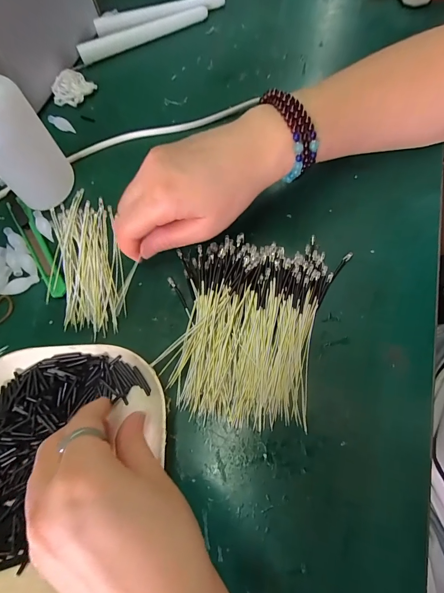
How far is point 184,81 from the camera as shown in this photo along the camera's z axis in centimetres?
36.0

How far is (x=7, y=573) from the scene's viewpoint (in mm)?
177

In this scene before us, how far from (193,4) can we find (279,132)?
0.288 metres

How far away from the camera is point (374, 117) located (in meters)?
0.251

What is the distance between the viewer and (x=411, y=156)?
0.286 meters

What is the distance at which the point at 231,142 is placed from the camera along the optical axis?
21.7 centimetres

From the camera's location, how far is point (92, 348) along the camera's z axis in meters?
0.221

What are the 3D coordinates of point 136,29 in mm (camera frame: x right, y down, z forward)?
(-94, -293, 385)

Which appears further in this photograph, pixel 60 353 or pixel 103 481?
pixel 60 353

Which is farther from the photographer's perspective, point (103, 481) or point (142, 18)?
point (142, 18)

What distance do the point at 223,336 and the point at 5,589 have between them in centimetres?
18.6

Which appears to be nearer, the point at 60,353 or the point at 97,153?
the point at 60,353

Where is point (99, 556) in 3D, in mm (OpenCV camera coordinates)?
(-48, 103, 120)

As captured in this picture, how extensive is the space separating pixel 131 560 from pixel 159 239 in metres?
0.185

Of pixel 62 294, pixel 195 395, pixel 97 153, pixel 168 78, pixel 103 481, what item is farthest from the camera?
pixel 168 78

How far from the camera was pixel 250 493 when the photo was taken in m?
0.189

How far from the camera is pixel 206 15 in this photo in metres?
0.396

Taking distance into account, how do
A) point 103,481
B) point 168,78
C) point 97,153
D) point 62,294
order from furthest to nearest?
point 168,78 → point 97,153 → point 62,294 → point 103,481

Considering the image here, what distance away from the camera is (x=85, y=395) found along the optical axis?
0.219 meters

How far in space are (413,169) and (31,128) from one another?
12.59 inches

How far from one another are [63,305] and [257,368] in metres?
0.161

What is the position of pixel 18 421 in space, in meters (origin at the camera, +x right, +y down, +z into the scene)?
(-0.134, 0.084, 0.211)

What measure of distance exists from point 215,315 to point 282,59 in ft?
0.993
